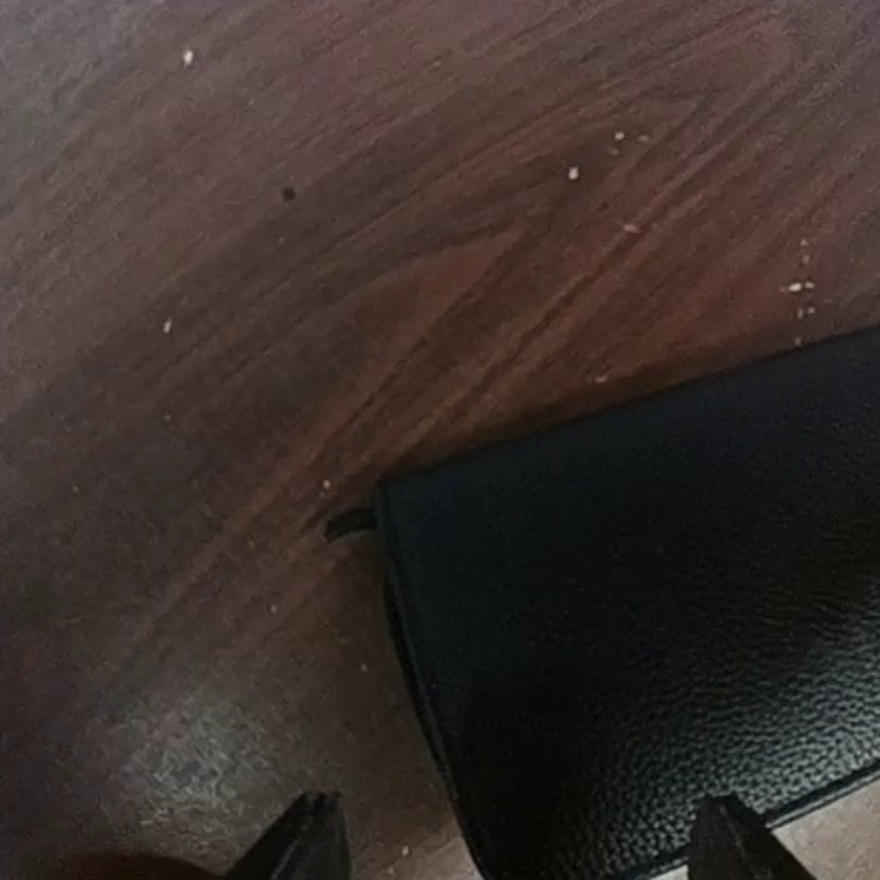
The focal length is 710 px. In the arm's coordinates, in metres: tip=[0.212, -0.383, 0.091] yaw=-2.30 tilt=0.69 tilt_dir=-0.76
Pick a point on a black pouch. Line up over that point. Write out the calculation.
Black pouch: at (758, 580)
Where the gripper would land: (512, 786)
Error right in the picture ≈ 0.052 m
Error up in the picture ≈ 0.041 m
Picture right, in the arm's axes = (cos(yaw), sin(yaw)) = (cos(-2.30), sin(-2.30)) = (-0.666, -0.746)
Picture up, in the arm's axes = (-sin(yaw), cos(yaw)) = (0.746, -0.666)
Move = error right × picture right + error up × picture up = 0.052 × (-0.666, -0.746) + 0.041 × (0.746, -0.666) = (-0.004, -0.066) m
New position = tip + move = (0.212, -0.383) + (-0.004, -0.066) = (0.208, -0.449) m
Distance to move = √((-0.004)² + (-0.066)²) = 0.066 m
Lined up already (within 0.02 m)? 0.066 ≥ 0.02, so no
